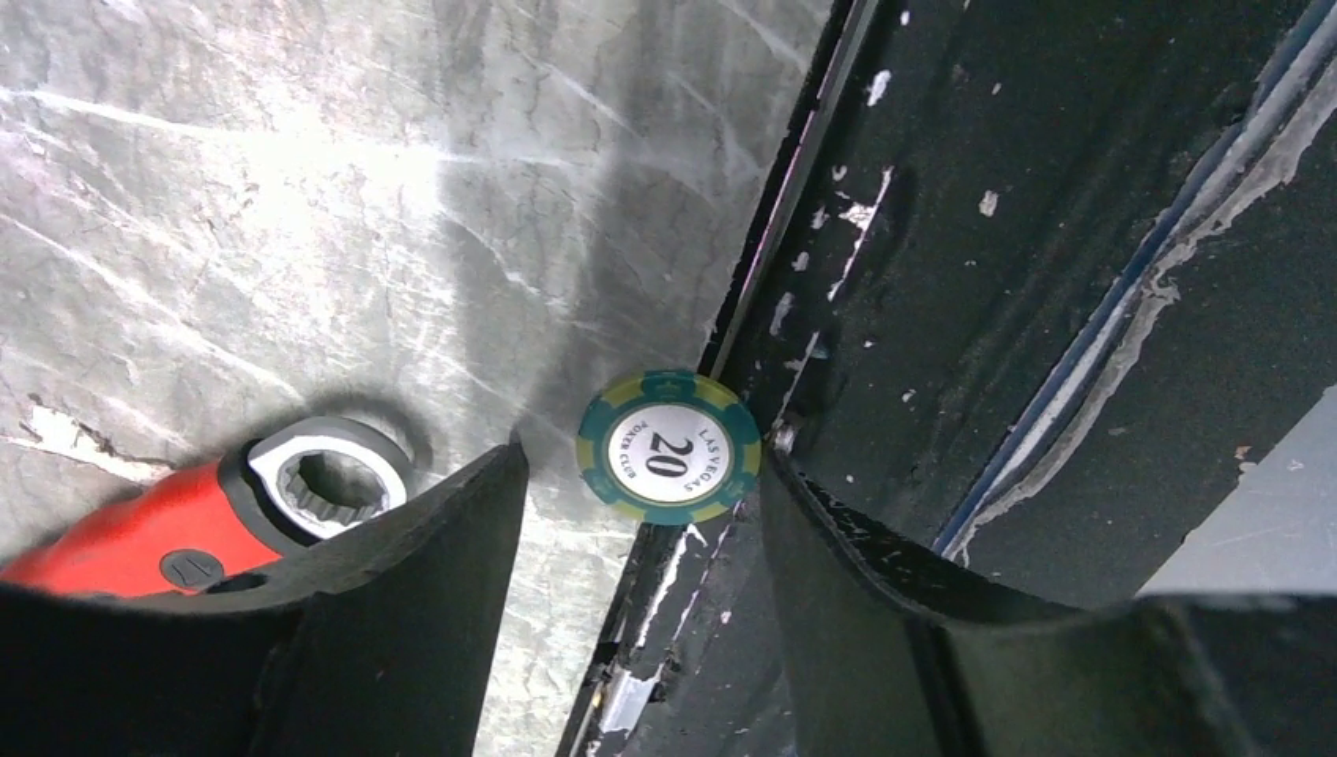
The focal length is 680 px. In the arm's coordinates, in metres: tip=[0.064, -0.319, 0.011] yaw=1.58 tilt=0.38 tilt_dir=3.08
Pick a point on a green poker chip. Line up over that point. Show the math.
Green poker chip: pixel (670, 440)
Spot straight below the gripper: (638, 462)
Offset right in the picture ≈ 0.007 m
Offset up in the picture ≈ 0.009 m
Picture right, in the arm's axes = (cos(yaw), sin(yaw)) = (cos(1.58), sin(1.58)) = (-0.009, 1.000)
Picture up, in the arm's axes = (-sin(yaw), cos(yaw)) = (-1.000, -0.009)
Move = offset right * picture right + offset up * picture up = 0.007 * (-0.009, 1.000) + 0.009 * (-1.000, -0.009) = (-0.009, 0.007) m
Target = tip + move = (0.064, -0.319) + (-0.009, 0.007) = (0.055, -0.312) m
Length of the move = sqrt((-0.009)^2 + 0.007^2) = 0.011 m
Lined up already (within 0.02 m)? 0.011 < 0.02, so yes
